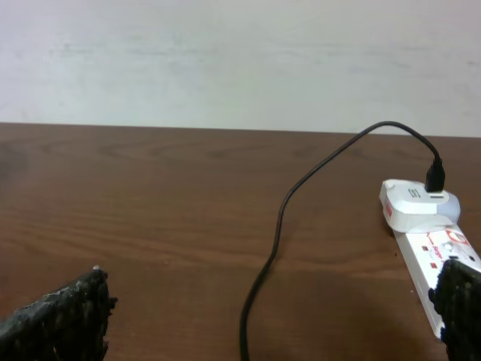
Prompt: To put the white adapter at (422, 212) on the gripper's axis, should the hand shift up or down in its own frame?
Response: down

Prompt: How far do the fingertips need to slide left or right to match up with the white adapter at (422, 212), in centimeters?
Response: right 15.2 cm

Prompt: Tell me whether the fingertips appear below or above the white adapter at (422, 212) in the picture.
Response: below

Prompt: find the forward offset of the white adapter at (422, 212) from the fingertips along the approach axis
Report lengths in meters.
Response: 0.203 m

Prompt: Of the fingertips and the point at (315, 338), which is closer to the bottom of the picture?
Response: the point at (315, 338)

